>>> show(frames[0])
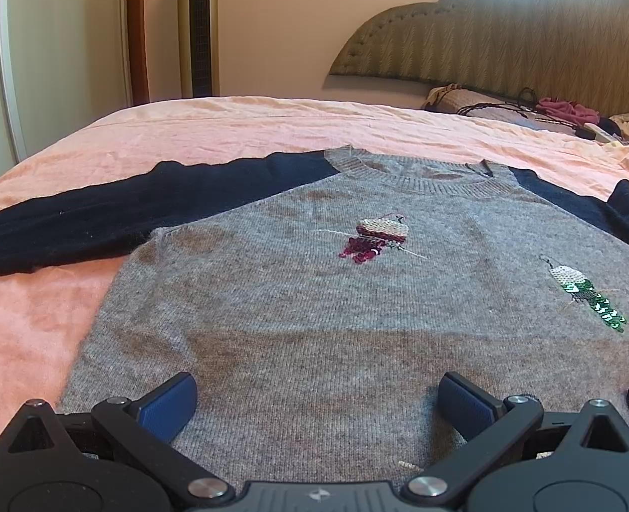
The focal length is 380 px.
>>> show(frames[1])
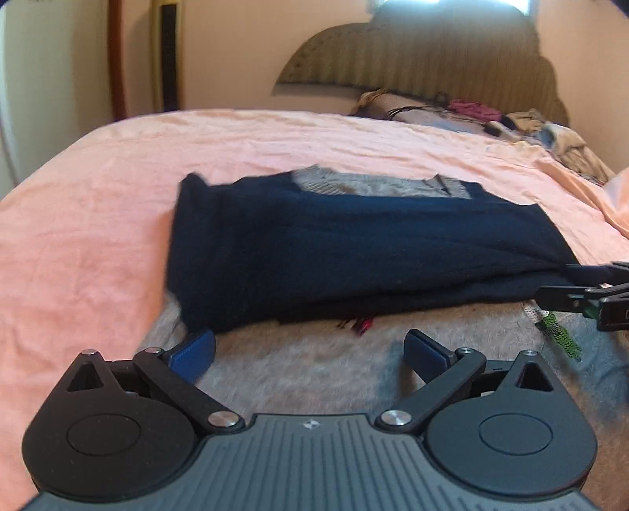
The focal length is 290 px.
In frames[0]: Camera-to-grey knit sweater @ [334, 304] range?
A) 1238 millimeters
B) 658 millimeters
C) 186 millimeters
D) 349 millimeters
C
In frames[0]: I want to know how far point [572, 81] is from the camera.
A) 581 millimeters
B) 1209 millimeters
B
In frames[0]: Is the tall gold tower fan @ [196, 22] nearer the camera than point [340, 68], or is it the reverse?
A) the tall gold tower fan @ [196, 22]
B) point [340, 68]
A
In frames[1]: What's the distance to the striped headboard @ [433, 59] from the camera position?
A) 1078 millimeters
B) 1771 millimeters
A
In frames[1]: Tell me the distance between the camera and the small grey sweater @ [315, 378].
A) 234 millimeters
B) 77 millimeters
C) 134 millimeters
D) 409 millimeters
C
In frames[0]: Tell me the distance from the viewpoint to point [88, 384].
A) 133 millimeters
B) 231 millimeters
A
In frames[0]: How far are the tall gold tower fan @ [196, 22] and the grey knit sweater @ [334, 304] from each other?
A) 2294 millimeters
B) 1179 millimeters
B
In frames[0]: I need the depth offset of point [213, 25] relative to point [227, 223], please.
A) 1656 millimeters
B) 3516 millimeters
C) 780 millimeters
C
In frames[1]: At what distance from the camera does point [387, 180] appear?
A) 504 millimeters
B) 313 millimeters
B
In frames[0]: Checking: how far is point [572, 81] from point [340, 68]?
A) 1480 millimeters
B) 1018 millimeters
B
